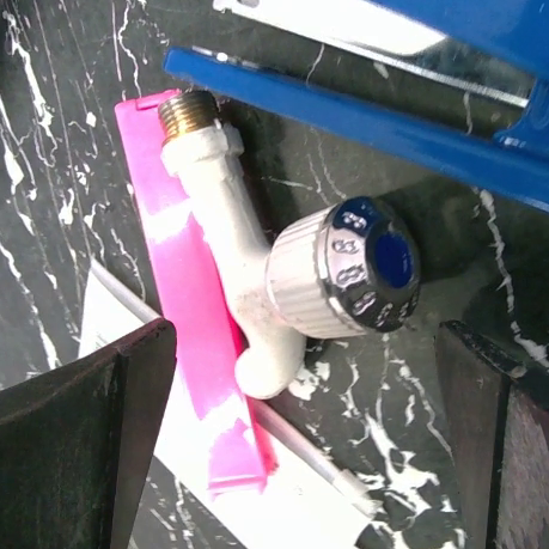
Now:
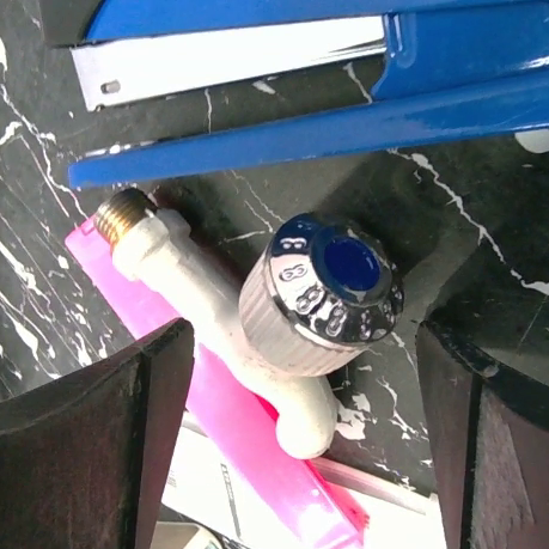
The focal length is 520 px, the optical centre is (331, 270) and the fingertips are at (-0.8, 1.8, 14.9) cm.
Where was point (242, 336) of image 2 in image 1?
[257, 274]
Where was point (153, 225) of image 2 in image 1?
[217, 137]
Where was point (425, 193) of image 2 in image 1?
[474, 226]
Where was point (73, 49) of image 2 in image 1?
out of view
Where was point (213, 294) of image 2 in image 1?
[242, 224]
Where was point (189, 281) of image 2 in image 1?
[225, 202]
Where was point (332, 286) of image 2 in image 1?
[372, 272]
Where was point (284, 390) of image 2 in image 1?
[266, 333]
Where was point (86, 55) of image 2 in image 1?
out of view
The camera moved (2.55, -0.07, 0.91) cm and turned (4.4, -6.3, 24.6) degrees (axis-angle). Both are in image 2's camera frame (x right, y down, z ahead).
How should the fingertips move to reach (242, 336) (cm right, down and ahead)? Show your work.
In image 1: (257, 274)
Lens distortion: small
With the camera's turn undone = (257, 274) rotated by (-4.4, 6.3, -24.6) degrees = (329, 331)
Shift in x = 329 - 242 = 87 px
Pixels from centre = 329 - 331 = -2 px
Depth = (focal length × move right - pixels from centre × move ahead) / shift = (520 × 2.55 - (-2) × 0.91) / 87 = (1326 - (-1.82)) / 87 = 1327.82 / 87 = 15.3 cm
Right of the camera = (x - centre x) × depth / focal length = (242 - 331) × 15.3 / 520 = -2.6 cm
Down from the camera = (y - centre y) × depth / focal length = (336 - 270) × 15.3 / 520 = 1.9 cm
From the fingertips = (right, down, depth) - fingertips = (-2.6, 1.9, 15.3) - (-0.8, 1.8, 14.9) = (-1.8, 0.1, 0.4) cm
Between the fingers? yes
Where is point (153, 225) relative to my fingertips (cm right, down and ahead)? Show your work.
In image 1: (217, 137)
Lens distortion: small
With the camera's turn undone = (217, 137) rotated by (-4.4, 6.3, -24.6) degrees = (240, 225)
Shift in x = 240 - 153 = 87 px
Pixels from centre = 240 - 331 = -91 px
Depth = (focal length × move right - pixels from centre × move ahead) / shift = (520 × 2.55 - (-91) × 0.91) / 87 = (1326 - (-82.81)) / 87 = 1408.81 / 87 = 16.2 cm
Right of the camera = (x - centre x) × depth / focal length = (153 - 331) × 16.2 / 520 = -5.5 cm
Down from the camera = (y - centre y) × depth / focal length = (225 - 270) × 16.2 / 520 = -1.4 cm
From the fingertips = (right, down, depth) - fingertips = (-5.5, -1.4, 16.2) - (-0.8, 1.8, 14.9) = (-4.7, -3.2, 1.3) cm
Between the fingers? no
